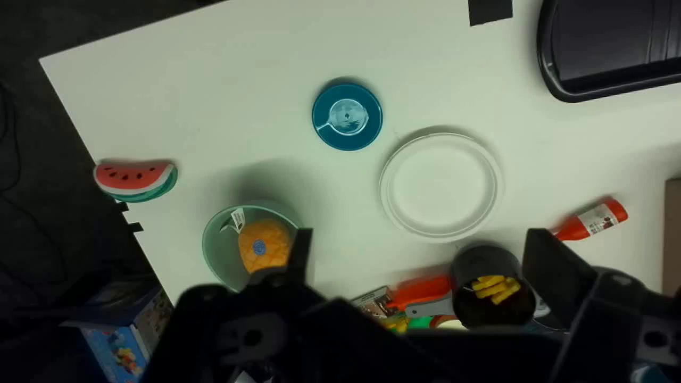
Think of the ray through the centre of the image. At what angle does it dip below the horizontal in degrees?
63°

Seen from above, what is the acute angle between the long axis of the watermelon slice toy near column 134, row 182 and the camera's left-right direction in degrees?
2°

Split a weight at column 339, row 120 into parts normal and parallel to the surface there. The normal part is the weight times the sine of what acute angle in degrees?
88°

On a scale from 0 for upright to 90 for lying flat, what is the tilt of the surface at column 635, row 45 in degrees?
88°

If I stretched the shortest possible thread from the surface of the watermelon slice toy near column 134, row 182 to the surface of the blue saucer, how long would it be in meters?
0.231 m

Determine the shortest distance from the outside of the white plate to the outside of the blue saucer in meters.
0.038 m

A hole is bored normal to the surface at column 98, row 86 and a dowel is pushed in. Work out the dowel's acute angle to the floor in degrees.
90°

